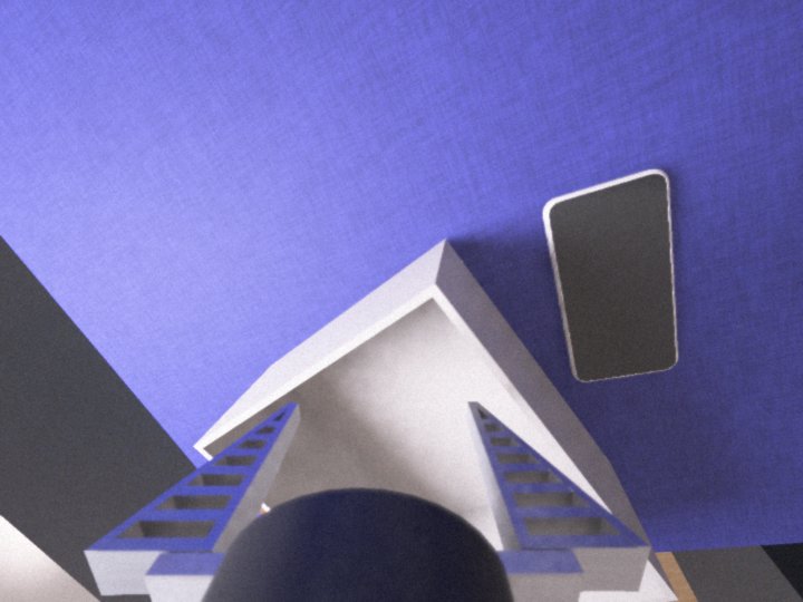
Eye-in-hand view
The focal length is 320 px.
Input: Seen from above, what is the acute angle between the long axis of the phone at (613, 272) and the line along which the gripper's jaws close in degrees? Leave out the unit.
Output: 72
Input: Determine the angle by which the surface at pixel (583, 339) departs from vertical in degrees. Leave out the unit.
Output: 90
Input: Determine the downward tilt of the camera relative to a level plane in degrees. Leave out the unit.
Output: 65
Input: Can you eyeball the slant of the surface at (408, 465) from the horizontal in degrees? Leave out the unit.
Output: 0
